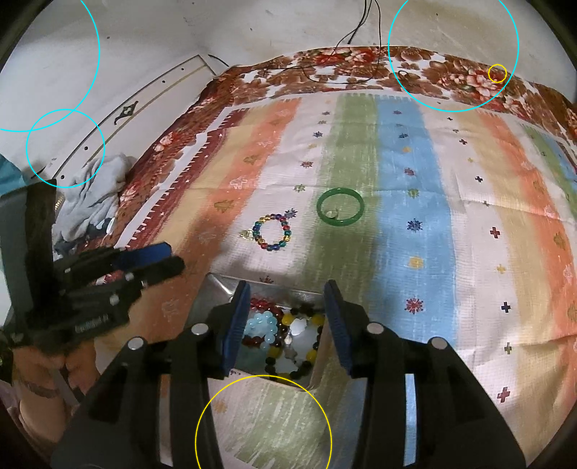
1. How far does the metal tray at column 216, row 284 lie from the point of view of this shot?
about 251 mm
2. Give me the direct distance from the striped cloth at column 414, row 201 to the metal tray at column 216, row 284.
about 306 mm
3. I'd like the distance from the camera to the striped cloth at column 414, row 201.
about 300 mm
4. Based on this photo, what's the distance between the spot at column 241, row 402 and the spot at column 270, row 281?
about 164 mm
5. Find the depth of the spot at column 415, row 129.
about 397 mm
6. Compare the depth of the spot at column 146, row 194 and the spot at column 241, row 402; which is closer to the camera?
the spot at column 241, row 402
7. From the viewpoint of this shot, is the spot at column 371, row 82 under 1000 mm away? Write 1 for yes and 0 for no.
1
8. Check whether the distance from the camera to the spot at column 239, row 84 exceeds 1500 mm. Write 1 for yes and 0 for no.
0
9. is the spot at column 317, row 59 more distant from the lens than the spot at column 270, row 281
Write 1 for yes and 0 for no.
1
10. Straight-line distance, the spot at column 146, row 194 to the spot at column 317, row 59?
about 875 mm
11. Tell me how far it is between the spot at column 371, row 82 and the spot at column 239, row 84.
about 566 mm
